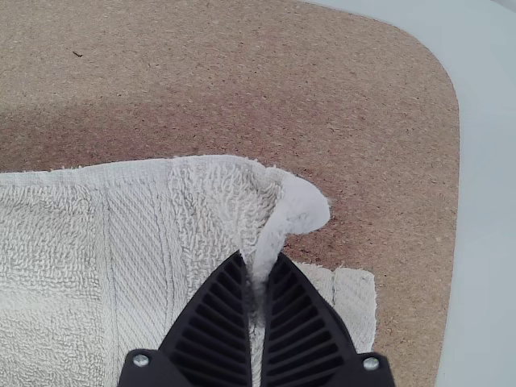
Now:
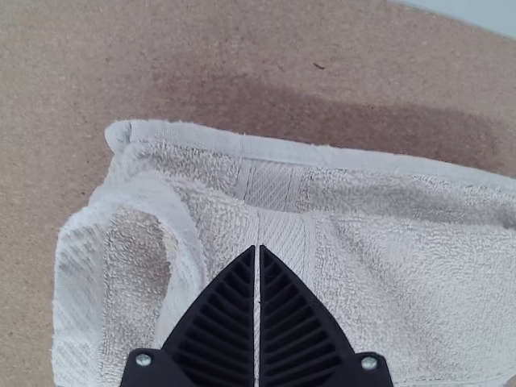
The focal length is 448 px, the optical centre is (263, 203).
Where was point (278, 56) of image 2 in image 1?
[44, 47]
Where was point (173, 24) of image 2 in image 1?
out of view
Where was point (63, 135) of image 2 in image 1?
out of view
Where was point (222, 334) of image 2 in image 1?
on the gripper
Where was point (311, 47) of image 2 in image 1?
[77, 37]
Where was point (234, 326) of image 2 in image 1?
on the gripper
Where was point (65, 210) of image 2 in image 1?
out of view
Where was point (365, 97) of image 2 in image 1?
[116, 83]
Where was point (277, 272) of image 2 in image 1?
moved
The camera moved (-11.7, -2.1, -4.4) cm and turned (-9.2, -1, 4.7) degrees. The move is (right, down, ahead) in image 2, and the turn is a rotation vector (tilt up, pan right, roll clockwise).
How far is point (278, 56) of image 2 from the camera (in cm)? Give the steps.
Same point in image 1: (44, 47)
Lens distortion: too large to triangulate
Depth ≈ 20.9 cm
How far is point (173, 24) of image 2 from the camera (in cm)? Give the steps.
Same point in image 1: out of view, so can't triangulate
Depth ≈ 20.5 cm
